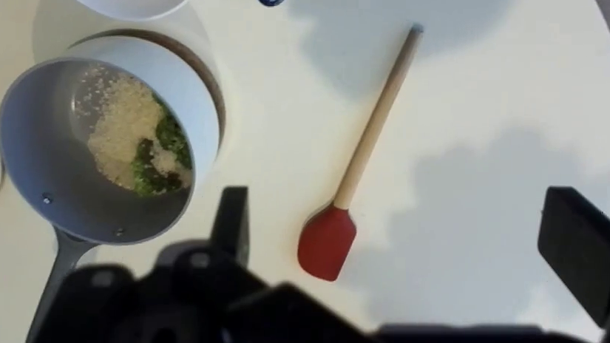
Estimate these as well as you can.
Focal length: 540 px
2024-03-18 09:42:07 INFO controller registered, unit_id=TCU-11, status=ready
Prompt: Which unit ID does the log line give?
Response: The log line gives the unit ID as TCU-11.

Prompt: Tell which is farther away: the spot at pixel [183, 256] or the pot at [60, 171]. Return JSON.
Response: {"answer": "pot at [60, 171]"}

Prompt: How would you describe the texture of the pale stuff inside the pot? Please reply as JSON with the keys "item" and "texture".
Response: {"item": "pale stuff inside the pot", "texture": "grainy"}

Prompt: Quick check: how far is the pot at [60, 171] from the spatula at [363, 153]? (in cm) Return JSON.
Response: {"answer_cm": 33.3}

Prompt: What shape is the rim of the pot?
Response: The rim of the pot is round.

Prompt: Estimate, in the real 3D scene, the distance from the spot at pixel [476, 195] to the spot at pixel [566, 209]. (in cm) Return JSON.
Response: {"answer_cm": 48.5}

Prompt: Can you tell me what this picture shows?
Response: A red spatula with a wooden handle lies on a white surface beside a pot holding pale grains and something green, with black gripper parts in the foreground.

Prompt: Determine whether the spot at pixel [575, 211] or the spot at pixel [467, 276] is closer to the camera. Return JSON.
Response: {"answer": "spot at pixel [575, 211]"}

